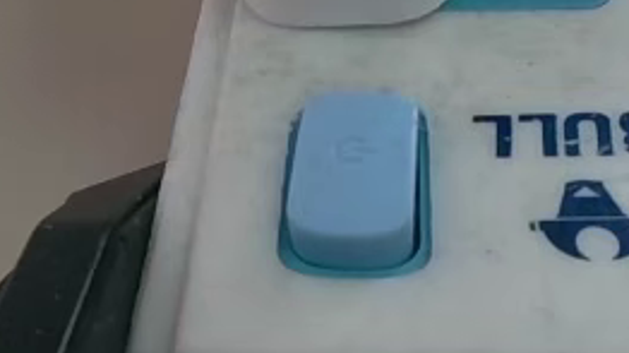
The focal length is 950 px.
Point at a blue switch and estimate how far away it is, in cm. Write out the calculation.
Location: (354, 169)
Endpoints: (290, 180), (417, 184)
Span in pixels = sqrt((417 - 290)**2 + (184 - 180)**2) = 127 px
True span ~ 1.1 cm
Depth = focal length * true span / span in pixels = 950 * 1.1 / 127 = 8.2 cm
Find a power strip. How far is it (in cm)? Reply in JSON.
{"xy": [606, 330], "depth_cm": 7.6}
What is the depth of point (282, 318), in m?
0.076
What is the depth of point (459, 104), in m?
0.097
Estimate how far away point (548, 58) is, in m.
0.088
